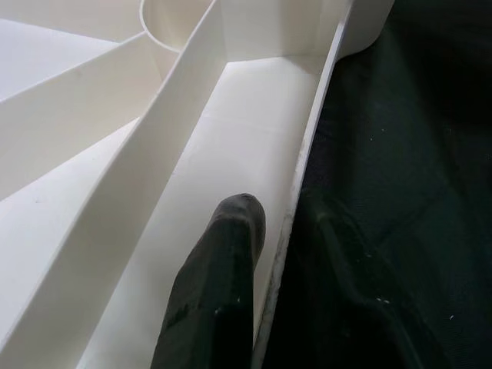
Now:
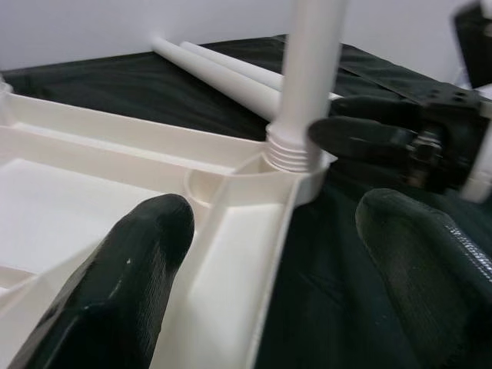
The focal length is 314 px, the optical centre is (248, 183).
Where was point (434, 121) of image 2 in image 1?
out of view
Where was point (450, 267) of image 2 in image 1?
on the gripper
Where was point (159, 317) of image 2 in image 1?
on the gripper
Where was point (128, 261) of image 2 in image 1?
on the gripper
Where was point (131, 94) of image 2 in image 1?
out of view
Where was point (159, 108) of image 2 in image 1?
out of view
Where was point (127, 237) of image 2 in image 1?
on the gripper
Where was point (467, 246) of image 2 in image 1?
on the gripper
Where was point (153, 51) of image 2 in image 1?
out of view
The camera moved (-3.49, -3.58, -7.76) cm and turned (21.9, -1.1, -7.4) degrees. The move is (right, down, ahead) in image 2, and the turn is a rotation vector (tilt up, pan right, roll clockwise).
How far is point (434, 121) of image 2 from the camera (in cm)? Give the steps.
In image 1: out of view, so can't triangulate
Depth by eye ~ 18.9 cm
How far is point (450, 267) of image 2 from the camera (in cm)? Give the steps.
In image 1: it moves with the camera, so can't triangulate
Depth by eye ~ 6.2 cm
